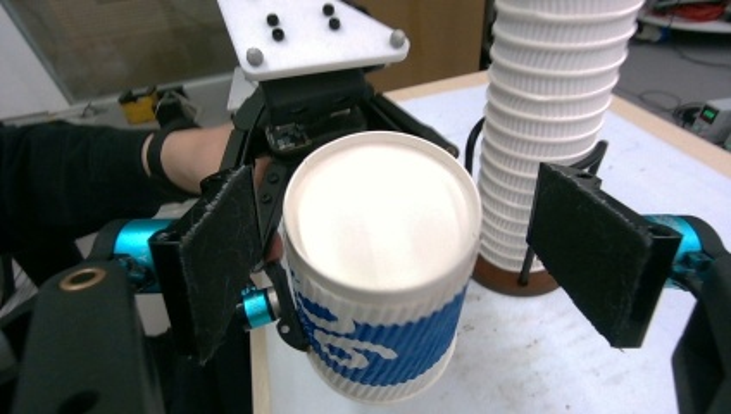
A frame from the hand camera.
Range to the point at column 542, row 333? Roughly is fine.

0.29 m

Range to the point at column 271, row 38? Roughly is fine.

0.13 m

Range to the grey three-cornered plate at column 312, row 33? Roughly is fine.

0.13 m

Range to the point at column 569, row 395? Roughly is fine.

0.26 m

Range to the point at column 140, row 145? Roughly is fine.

0.27 m

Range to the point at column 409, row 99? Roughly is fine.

0.63 m

